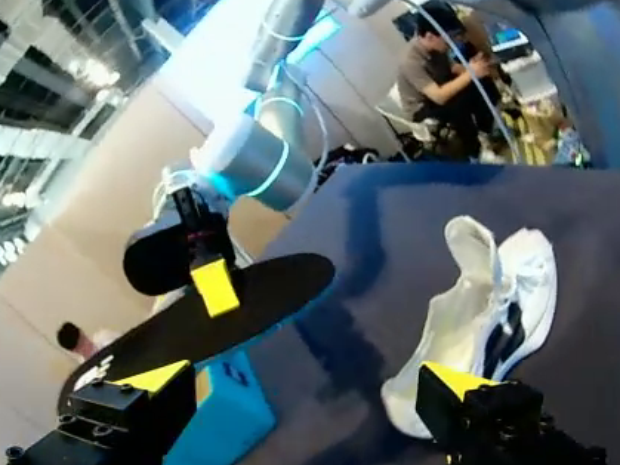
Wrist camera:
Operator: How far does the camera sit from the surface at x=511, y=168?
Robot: 0.505 metres
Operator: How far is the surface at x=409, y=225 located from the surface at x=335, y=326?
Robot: 0.254 metres
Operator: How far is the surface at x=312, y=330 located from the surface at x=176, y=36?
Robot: 6.117 metres
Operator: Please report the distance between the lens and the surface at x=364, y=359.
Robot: 0.457 metres
